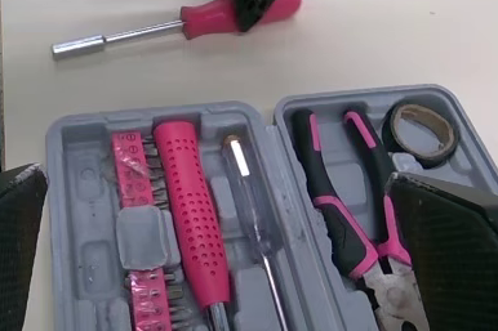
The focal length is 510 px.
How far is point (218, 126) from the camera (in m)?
0.286
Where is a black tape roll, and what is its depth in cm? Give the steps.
Pixel: (418, 113)
Edge pixels: (386, 117), (453, 152)
Span in the image = sqrt((453 - 386)^2 + (152 - 117)^2) = 76 px
Actual span: about 4.3 cm
Depth = focal length * actual span / span in the image = 510 * 4.3 / 76 = 28.9 cm
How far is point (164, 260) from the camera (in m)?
0.241
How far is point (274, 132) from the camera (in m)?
0.286
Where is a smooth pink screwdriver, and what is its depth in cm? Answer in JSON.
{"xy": [212, 17], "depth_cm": 34.0}
